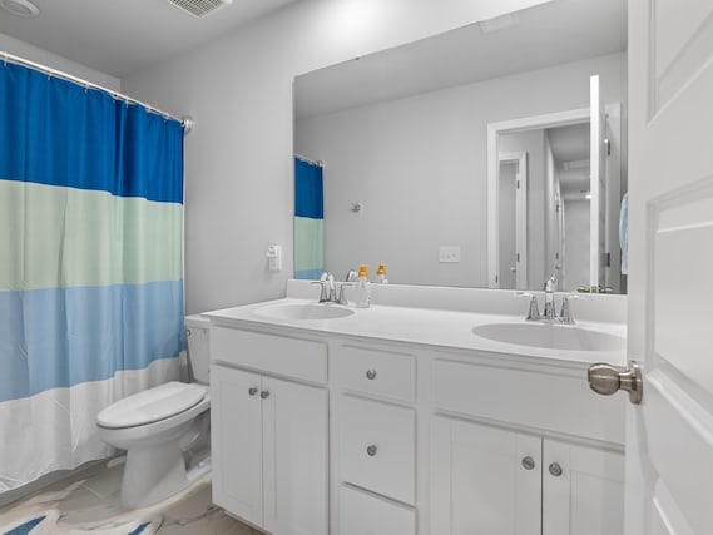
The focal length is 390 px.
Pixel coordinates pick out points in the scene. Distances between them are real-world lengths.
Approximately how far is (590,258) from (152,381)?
2.20 metres

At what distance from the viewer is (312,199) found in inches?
79.5

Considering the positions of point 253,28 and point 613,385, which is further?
point 253,28

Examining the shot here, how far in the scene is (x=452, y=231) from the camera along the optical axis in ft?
5.46

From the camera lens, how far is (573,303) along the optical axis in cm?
141

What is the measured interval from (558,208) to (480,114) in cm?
49

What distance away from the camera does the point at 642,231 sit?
1.97ft

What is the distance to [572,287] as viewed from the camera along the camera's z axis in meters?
1.44

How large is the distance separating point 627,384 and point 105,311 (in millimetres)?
2117

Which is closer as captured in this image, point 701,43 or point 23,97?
point 701,43

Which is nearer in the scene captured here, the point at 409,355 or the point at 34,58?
the point at 409,355

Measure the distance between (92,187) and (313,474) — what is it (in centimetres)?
168

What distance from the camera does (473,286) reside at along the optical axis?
161 cm

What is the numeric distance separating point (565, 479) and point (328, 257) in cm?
134

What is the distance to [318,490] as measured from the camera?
130 cm

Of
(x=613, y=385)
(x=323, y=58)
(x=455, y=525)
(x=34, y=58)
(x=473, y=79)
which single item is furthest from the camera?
(x=34, y=58)

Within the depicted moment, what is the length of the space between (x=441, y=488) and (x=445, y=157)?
123cm

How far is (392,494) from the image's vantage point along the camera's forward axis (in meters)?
1.16

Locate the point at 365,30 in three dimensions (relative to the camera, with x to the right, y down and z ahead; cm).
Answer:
(4, -108, 180)

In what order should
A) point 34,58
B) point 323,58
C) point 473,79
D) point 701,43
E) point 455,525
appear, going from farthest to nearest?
1. point 34,58
2. point 323,58
3. point 473,79
4. point 455,525
5. point 701,43

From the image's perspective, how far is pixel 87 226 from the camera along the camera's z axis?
1869 mm

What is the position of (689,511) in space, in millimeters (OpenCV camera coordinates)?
(360, 264, 432)

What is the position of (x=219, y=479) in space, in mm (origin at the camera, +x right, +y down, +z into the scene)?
(-550, 851, 1566)
